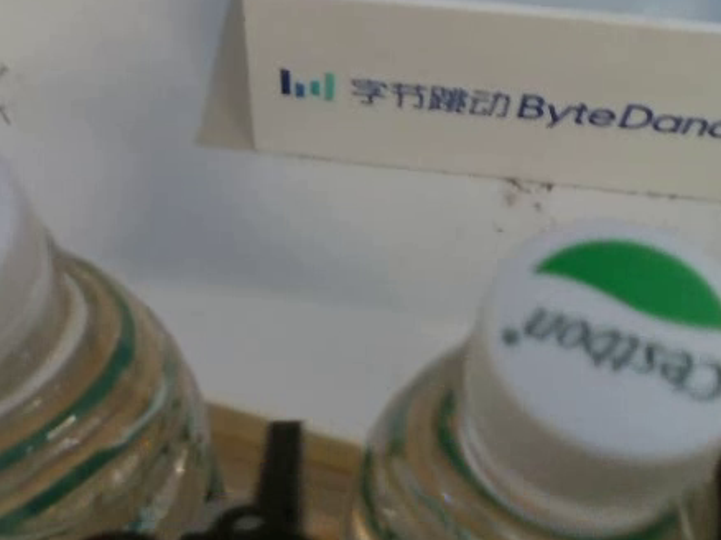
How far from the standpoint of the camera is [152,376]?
15.7 centimetres

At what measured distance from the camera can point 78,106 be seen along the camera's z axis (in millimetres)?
368

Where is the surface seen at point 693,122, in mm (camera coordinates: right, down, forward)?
(104, -46, 319)

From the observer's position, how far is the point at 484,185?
1.165 ft

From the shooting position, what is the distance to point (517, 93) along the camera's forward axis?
12.42 inches

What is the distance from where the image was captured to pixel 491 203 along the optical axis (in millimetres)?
352

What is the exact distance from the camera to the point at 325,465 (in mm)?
299

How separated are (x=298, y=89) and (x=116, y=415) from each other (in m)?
0.197

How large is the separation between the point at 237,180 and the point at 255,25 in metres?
0.068

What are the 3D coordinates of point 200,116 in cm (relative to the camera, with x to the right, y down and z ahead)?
(-5.9, -5.7, 36.7)

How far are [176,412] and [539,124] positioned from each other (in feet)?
0.653

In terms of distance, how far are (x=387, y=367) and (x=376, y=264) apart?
0.126ft

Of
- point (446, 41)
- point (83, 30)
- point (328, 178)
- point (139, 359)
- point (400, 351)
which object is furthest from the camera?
point (83, 30)

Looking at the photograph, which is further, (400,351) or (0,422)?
(400,351)

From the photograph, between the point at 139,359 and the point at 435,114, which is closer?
the point at 139,359

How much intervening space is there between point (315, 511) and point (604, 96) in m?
0.154

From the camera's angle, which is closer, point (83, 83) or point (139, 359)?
point (139, 359)

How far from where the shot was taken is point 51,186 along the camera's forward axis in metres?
0.351

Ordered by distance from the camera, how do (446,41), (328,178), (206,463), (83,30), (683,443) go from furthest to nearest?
(83,30), (328,178), (446,41), (206,463), (683,443)

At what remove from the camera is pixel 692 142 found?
32.8cm

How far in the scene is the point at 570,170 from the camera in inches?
13.69

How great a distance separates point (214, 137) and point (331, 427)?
0.390 feet

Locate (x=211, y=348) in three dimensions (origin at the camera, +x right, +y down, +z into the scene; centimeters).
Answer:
(-4.9, 2.6, 32.2)
